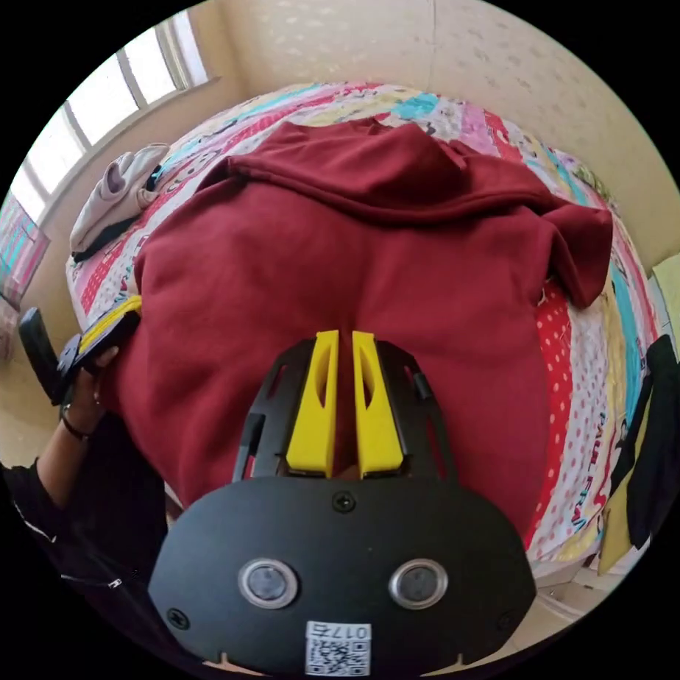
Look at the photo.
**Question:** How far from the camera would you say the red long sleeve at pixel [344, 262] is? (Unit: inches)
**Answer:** 6.6in

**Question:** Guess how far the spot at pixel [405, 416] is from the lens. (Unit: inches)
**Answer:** 2.8in

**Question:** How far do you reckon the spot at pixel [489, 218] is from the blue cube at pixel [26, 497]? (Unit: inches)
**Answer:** Not in view

